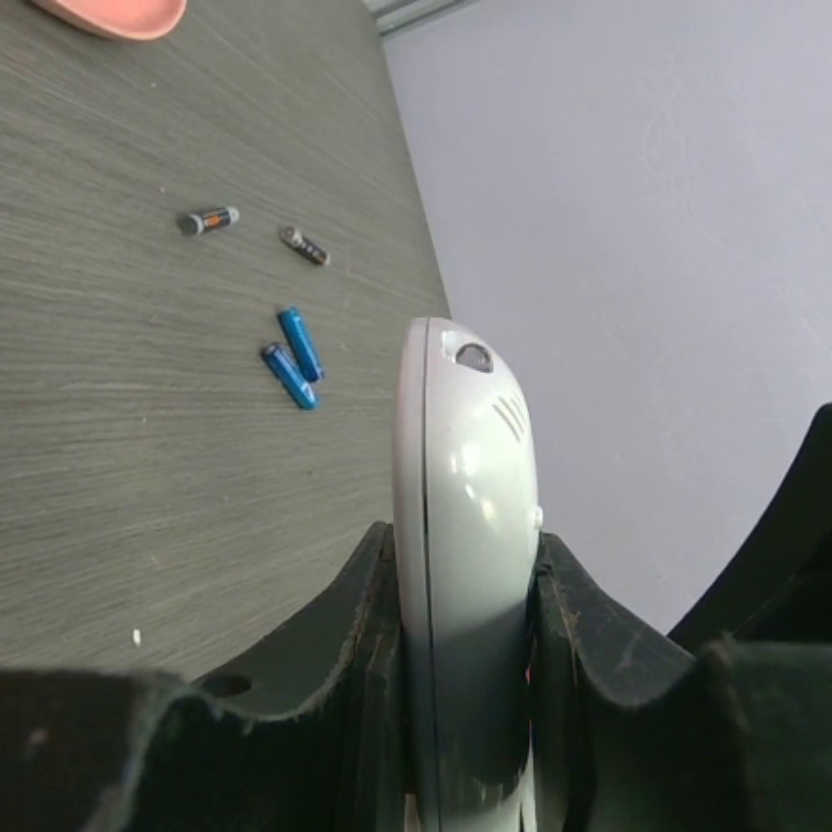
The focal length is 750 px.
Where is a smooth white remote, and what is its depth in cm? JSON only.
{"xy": [464, 437], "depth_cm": 9.3}
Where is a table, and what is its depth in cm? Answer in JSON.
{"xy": [52, 473], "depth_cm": 23.9}
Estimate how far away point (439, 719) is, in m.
0.101
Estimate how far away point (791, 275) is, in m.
0.708
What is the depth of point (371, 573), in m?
0.118
